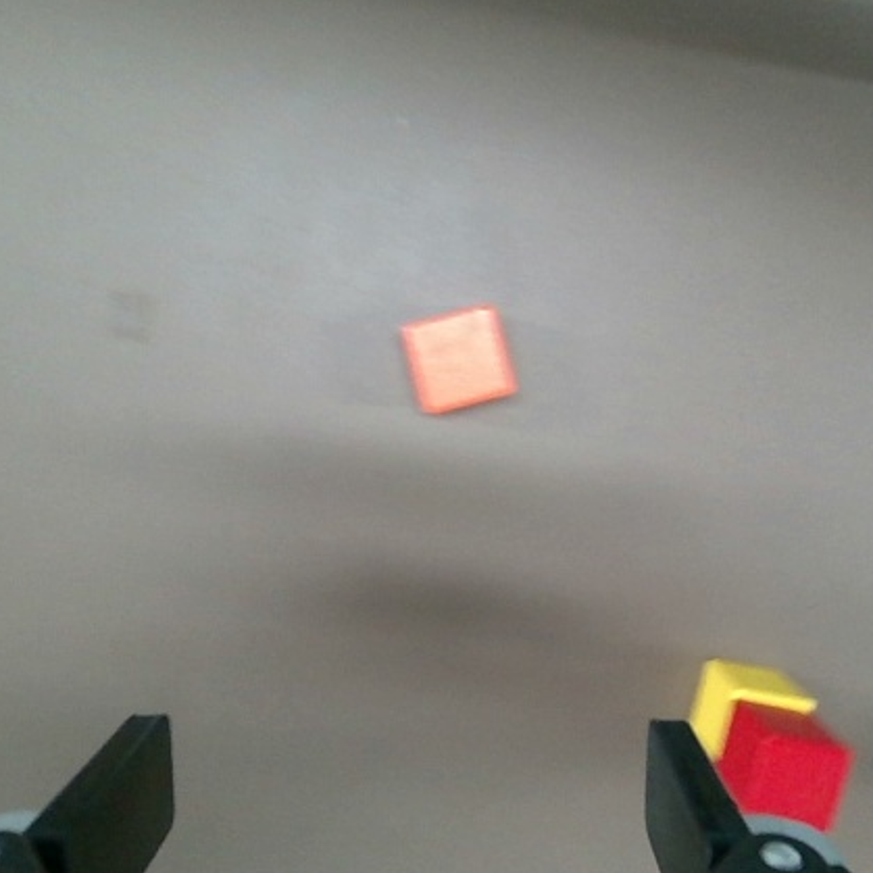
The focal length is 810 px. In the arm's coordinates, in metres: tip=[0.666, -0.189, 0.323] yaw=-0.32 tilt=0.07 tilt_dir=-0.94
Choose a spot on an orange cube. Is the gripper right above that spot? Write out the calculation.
Orange cube: at (461, 361)
Spot straight below the gripper: (414, 465)
Error right in the picture ≈ 0.027 m
Error up in the picture ≈ 0.064 m
Picture right, in the arm's axes = (cos(yaw), sin(yaw)) = (cos(-0.32), sin(-0.32)) = (0.949, -0.315)
Picture up, in the arm's axes = (-sin(yaw), cos(yaw)) = (0.315, 0.949)
Move = error right × picture right + error up × picture up = 0.027 × (0.949, -0.315) + 0.064 × (0.315, 0.949) = (0.046, 0.052) m
New position = tip + move = (0.666, -0.189) + (0.046, 0.052) = (0.712, -0.137) m
Length of the move = √(0.046² + 0.052²) = 0.069 m
Lined up (within 0.02 m)? 0.069 ≥ 0.02, so no
